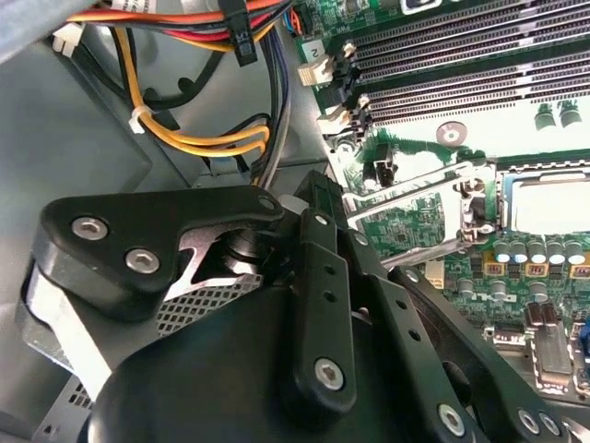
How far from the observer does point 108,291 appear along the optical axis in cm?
6.7

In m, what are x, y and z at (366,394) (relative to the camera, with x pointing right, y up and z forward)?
(0.014, -0.035, 0.072)

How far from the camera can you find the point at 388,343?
8.2cm

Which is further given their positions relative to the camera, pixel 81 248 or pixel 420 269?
pixel 420 269

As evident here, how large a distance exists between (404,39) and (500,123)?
0.05m

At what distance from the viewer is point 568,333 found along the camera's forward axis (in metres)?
0.22

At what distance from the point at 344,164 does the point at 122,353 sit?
12.7cm

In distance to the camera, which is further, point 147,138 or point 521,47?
point 147,138

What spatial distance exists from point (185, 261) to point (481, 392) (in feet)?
0.26

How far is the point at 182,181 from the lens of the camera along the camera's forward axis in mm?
229

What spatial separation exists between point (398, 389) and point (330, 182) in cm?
9.8

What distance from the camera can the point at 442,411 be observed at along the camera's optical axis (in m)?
0.07

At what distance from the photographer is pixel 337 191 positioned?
15.4 centimetres

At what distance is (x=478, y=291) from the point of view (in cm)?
21.5

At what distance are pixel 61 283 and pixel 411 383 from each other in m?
0.07

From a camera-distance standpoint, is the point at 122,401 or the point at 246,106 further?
the point at 246,106

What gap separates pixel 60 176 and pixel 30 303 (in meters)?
0.10

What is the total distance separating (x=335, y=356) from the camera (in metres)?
0.07

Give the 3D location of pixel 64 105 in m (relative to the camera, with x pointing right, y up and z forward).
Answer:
(-0.103, 0.051, 0.162)

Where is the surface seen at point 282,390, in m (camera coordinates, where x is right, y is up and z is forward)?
(-0.002, -0.030, 0.063)

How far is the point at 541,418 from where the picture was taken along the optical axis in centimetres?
8.1

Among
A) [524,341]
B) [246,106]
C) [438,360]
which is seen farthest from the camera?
[524,341]

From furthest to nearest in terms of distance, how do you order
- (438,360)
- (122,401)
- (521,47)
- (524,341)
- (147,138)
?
(524,341)
(147,138)
(521,47)
(438,360)
(122,401)
